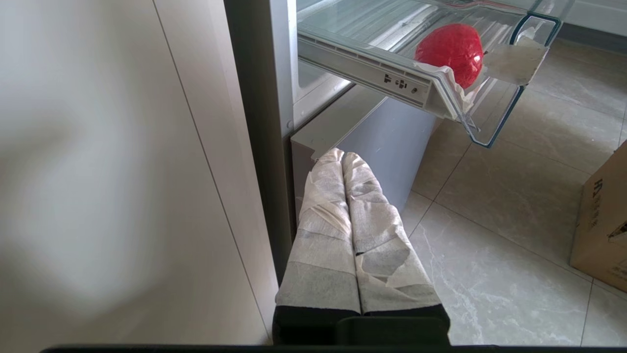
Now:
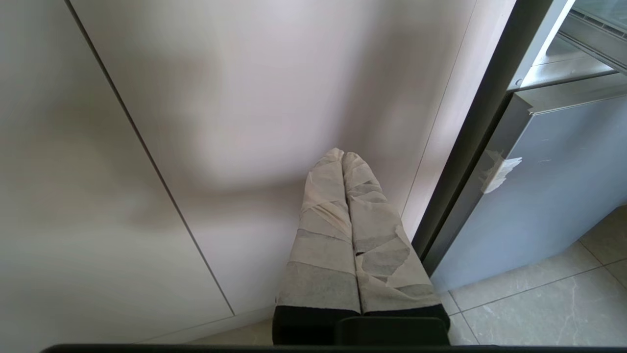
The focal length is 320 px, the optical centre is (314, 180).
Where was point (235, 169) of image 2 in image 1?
hidden
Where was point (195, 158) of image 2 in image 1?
hidden
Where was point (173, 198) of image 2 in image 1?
hidden
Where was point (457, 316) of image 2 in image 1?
hidden
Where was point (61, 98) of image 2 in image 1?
out of view
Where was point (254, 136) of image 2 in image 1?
hidden
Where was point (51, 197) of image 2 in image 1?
out of view
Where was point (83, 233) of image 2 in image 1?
out of view
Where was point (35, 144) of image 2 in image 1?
out of view
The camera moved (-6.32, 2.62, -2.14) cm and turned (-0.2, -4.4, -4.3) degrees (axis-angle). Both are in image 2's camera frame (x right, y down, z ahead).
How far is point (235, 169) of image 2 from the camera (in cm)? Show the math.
In image 1: hidden, so can't triangulate
Estimated depth ≈ 48.2 cm
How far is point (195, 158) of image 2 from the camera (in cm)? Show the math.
In image 1: hidden, so can't triangulate
Estimated depth ≈ 44.2 cm
